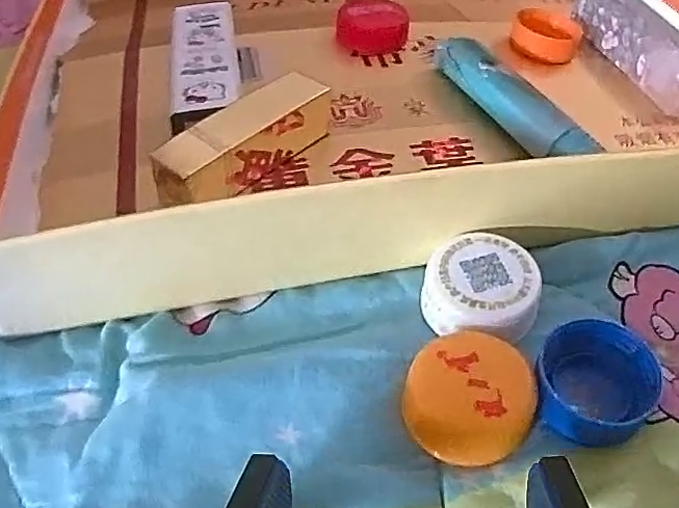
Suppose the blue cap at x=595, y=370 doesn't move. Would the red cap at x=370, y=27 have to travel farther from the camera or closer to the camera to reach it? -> closer
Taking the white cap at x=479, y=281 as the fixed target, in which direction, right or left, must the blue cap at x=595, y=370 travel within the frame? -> left
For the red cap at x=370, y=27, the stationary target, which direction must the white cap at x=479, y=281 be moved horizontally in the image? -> left
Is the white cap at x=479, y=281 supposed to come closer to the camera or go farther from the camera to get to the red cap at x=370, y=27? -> farther
